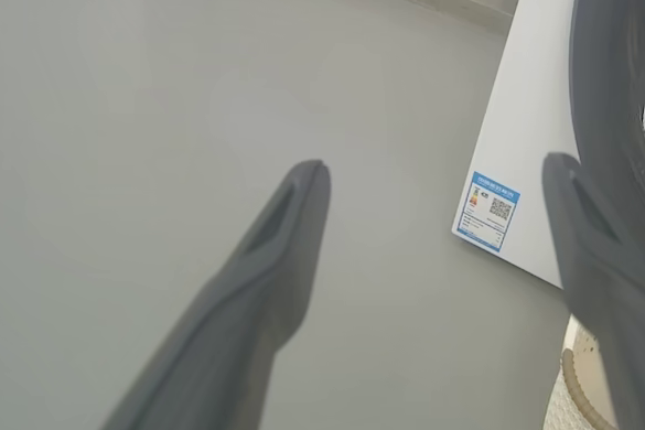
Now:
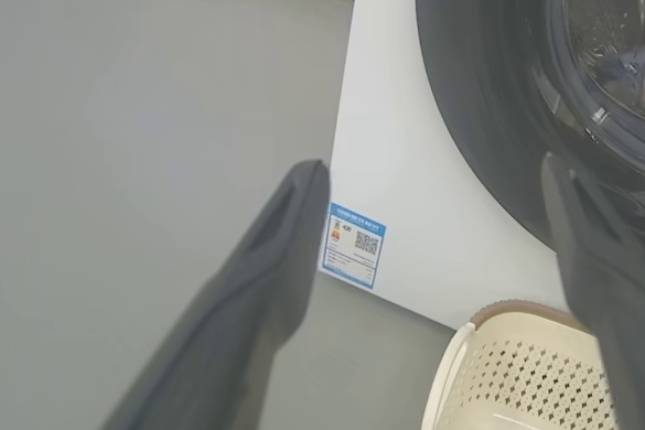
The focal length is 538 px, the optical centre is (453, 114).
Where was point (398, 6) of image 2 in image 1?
[556, 7]
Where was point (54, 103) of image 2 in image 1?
[224, 87]
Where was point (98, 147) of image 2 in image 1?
[263, 124]
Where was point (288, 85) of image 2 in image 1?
[411, 87]
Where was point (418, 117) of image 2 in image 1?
[562, 101]
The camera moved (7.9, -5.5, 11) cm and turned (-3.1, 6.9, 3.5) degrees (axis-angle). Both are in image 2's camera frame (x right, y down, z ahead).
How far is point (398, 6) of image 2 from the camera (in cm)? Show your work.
Match in image 1: (556, 7)
Lens distortion: small
Without the rotation = (556, 7) rotated by (3.1, -6.9, -3.5) degrees = (483, -26)
Parallax in x = 483 - 398 = 85 px
Pixels from centre = 483 - 453 = 30 px
Depth = (focal length * move right - pixels from centre * move ahead) / parallax = (538 * 7.9 - 30 * 11) / 85 = (4250.2 - 330) / 85 = 3920.2 / 85 = 46.1 cm
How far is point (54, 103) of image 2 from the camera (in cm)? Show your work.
Match in image 1: (224, 87)
Lens distortion: too large to triangulate
Estimated depth ~ 82.5 cm
